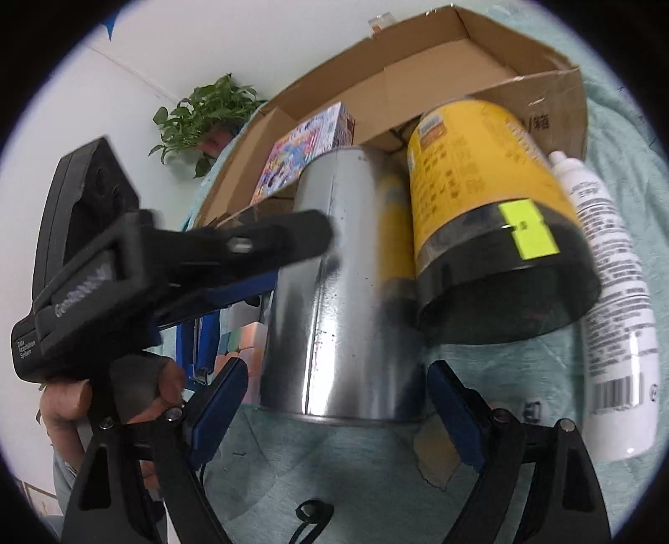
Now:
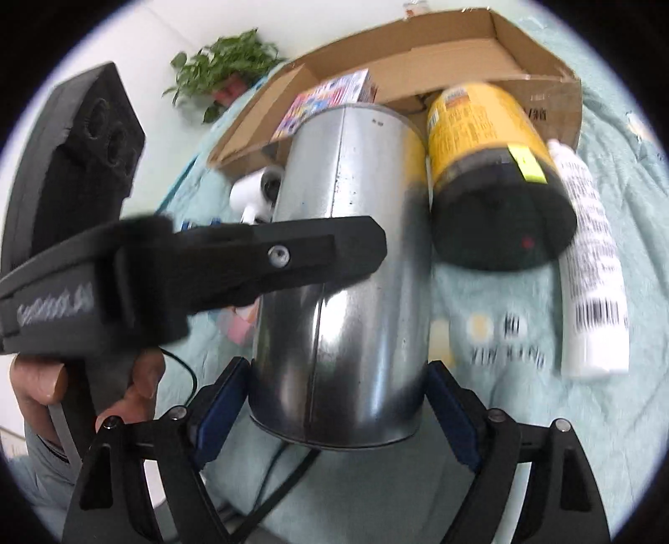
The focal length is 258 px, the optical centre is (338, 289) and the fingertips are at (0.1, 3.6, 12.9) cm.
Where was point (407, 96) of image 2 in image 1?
[382, 132]
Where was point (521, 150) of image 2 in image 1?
[519, 209]
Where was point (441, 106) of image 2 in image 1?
[416, 145]
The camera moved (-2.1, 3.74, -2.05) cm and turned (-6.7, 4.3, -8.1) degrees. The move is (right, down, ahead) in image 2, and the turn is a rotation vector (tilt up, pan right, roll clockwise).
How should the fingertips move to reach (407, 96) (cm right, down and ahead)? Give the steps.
Same point in image 1: (382, 132)
Lens distortion: too large to triangulate
Depth by eye: about 14.1 cm
Right of the camera: about 5.0 cm
Down from the camera: about -13.8 cm
Offset = (right, down, depth) - fingertips = (5.0, -13.8, 14.1) - (0.1, 3.6, 12.9) = (4.9, -17.4, 1.2) cm
Between the fingers? no
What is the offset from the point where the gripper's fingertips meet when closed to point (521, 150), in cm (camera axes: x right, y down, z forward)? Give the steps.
Same point in image 1: (519, 209)
Lens distortion: too large to triangulate
Depth by eye: about 7.7 cm
Right of the camera: about 7.8 cm
Down from the camera: about -5.9 cm
Offset = (right, down, depth) - fingertips = (7.8, -5.9, 7.7) - (0.1, 3.6, 12.9) = (7.7, -9.5, -5.2) cm
Between the fingers? no
